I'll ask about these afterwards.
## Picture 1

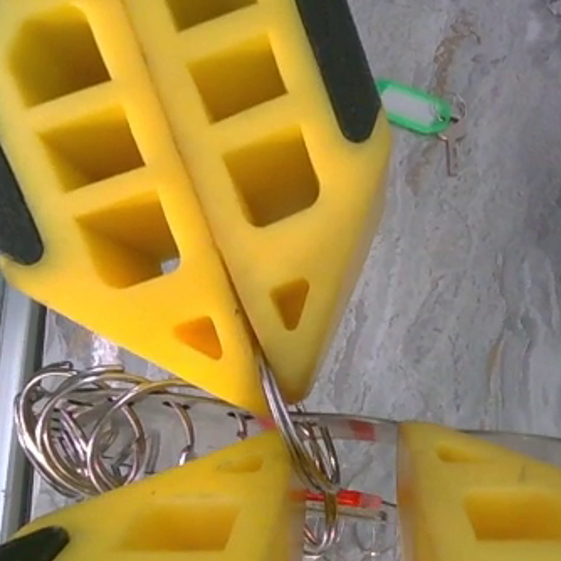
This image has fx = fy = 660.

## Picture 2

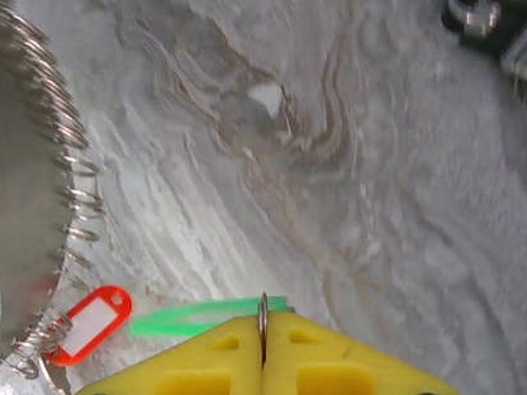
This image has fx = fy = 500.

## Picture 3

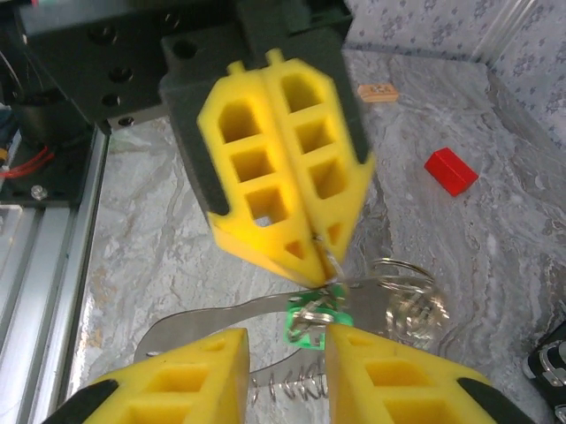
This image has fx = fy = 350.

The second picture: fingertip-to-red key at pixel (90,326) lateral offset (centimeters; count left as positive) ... +8
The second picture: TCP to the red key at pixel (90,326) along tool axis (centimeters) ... 11
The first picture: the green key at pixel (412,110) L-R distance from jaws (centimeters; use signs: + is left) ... -3
